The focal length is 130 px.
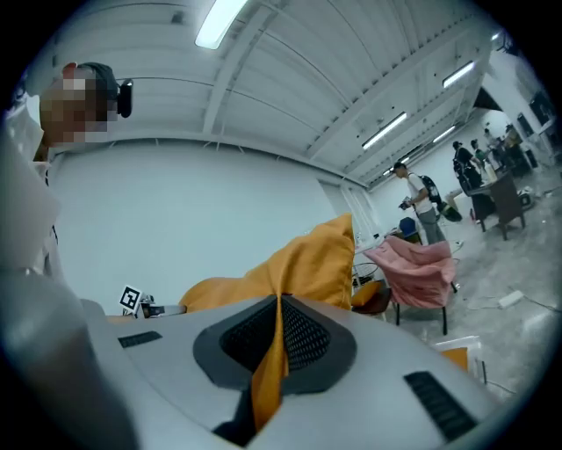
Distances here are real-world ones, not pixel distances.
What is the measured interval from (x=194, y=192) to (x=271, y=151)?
1.38m

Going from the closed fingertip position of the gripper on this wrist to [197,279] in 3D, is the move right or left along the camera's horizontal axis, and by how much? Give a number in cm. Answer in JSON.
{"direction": "left", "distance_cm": 64.1}

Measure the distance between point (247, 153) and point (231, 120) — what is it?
521 mm

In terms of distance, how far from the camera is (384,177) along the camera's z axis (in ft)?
14.76

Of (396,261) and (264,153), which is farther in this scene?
(264,153)

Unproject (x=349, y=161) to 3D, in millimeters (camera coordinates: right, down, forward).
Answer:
(1926, -1956, 3328)

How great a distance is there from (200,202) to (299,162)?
7.252ft

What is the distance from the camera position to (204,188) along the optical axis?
120.9 cm

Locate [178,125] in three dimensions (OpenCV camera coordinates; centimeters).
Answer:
(-119.4, -120.1, 105.8)

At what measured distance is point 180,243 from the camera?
907 millimetres

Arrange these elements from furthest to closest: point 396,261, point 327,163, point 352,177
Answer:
point 352,177 → point 327,163 → point 396,261

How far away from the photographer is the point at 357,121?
1995 millimetres

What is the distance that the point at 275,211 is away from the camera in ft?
5.29

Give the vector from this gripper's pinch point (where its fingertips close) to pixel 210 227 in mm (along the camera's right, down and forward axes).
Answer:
(-636, -74, 993)

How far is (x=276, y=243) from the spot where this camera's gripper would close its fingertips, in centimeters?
132.3

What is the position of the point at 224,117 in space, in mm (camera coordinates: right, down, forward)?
(-728, -1406, 1294)

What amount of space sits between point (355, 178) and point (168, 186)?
5.10 metres

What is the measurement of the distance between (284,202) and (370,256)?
1212 millimetres

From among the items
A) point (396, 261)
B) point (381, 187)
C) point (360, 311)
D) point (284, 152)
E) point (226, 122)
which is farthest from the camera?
point (381, 187)

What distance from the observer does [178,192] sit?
1044 mm

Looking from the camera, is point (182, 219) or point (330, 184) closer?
point (182, 219)

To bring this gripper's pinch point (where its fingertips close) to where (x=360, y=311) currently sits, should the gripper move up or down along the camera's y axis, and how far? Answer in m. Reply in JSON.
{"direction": "down", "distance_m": 0.656}

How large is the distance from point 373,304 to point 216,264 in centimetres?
138.7

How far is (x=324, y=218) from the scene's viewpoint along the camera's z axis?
2.19 meters

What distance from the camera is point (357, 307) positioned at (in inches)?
40.38

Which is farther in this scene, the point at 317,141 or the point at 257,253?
the point at 317,141

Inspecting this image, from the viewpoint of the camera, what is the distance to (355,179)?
166.00 inches
